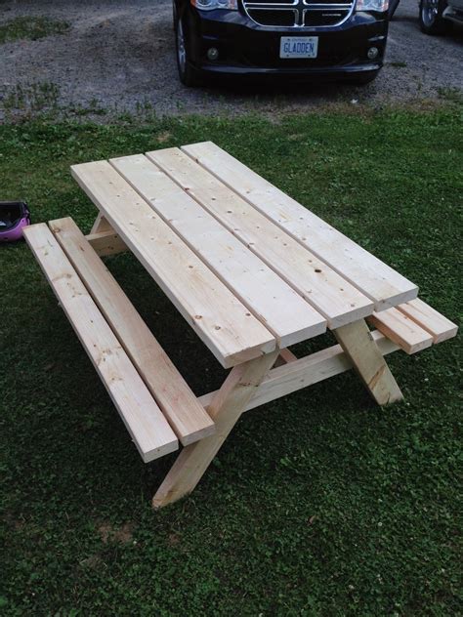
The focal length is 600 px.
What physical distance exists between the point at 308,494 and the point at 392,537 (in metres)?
0.33

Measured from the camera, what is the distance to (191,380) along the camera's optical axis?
2.80 meters

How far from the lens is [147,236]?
2.41 m

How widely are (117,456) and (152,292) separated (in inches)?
47.0

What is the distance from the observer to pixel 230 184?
9.32 feet

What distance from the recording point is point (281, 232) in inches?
96.1

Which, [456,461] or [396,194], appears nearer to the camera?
[456,461]

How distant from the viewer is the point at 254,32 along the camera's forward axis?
18.0 ft

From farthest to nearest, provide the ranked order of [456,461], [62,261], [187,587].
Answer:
[62,261] > [456,461] > [187,587]

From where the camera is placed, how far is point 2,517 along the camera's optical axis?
7.10ft

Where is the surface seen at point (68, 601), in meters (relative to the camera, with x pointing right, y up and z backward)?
(-0.52, -0.93, -1.92)

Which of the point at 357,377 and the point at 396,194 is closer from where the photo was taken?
the point at 357,377

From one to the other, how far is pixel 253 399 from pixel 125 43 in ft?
23.9

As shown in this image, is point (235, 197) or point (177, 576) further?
point (235, 197)

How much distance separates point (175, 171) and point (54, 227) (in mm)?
723

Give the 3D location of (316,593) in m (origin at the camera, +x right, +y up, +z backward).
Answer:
(0.28, -0.92, -1.96)

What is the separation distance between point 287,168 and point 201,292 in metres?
2.97

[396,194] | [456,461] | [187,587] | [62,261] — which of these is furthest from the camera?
[396,194]

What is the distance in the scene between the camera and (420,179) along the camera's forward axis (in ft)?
15.2

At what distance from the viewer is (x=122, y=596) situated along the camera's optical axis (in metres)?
1.94

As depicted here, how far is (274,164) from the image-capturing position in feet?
15.9

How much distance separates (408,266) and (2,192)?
2.90 m

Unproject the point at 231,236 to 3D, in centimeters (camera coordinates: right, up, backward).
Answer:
(0, 29, -241)
